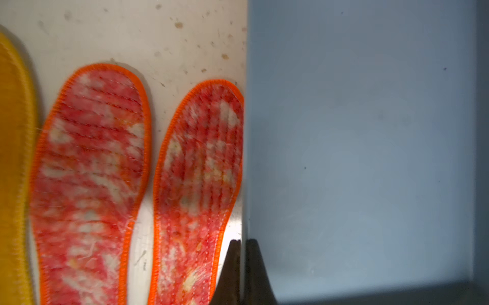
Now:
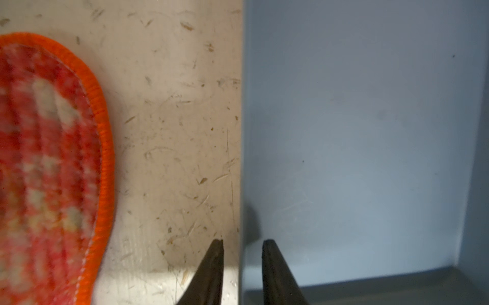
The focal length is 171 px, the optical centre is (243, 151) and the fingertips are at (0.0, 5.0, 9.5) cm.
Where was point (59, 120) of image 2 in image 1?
[228, 123]
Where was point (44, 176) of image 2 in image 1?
[217, 151]
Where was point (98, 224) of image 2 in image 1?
[239, 180]
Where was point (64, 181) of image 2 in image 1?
[226, 155]
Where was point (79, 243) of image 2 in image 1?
[230, 190]
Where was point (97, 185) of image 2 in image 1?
[240, 159]
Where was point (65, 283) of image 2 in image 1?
[218, 213]
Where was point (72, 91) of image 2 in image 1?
[237, 109]
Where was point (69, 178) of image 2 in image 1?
[229, 153]
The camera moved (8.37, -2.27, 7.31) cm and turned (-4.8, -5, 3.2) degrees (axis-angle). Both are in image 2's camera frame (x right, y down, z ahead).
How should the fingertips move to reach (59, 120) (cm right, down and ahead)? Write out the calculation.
Same point in image 1: (228, 123)
Lens distortion: small
Without the rotation = (228, 123) rotated by (4.8, 5, -3.2) degrees = (241, 109)
Shift in x = 241 - 59 = 182 px
Pixels from centre = 241 - 243 = -2 px
Depth = (focal length * move right - pixels from centre * move ahead) / shift = (171 * 8.37 - (-2) * 7.31) / 182 = (1431.27 - (-14.62)) / 182 = 1445.89 / 182 = 7.9 cm
Right of the camera ≈ -8.6 cm
Down from the camera ≈ -1.3 cm
From the fingertips = (right, down, depth) - fingertips = (-8.6, -1.3, 7.9) - (0.0, 5.0, 9.5) = (-8.6, -6.3, -1.6) cm
Would the fingertips close on that exact spot? no
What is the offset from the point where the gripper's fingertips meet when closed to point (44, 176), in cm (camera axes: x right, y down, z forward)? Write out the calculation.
Same point in image 1: (217, 151)
Lens distortion: small
Without the rotation = (217, 151) rotated by (4.8, 5, -3.2) degrees = (232, 138)
Shift in x = 232 - 44 = 188 px
Pixels from centre = 232 - 243 = -11 px
Depth = (focal length * move right - pixels from centre * move ahead) / shift = (171 * 8.37 - (-11) * 7.31) / 188 = (1431.27 - (-80.41)) / 188 = 1511.68 / 188 = 8.0 cm
Right of the camera = (x - centre x) * depth / focal length = (44 - 243) * 8.0 / 171 = -9.3 cm
Down from the camera = (y - centre y) * depth / focal length = (176 - 151) * 8.0 / 171 = 1.2 cm
From the fingertips = (right, down, depth) - fingertips = (-9.3, 1.2, 8.0) - (0.0, 5.0, 9.5) = (-9.3, -3.8, -1.5) cm
Would the fingertips close on that exact spot? no
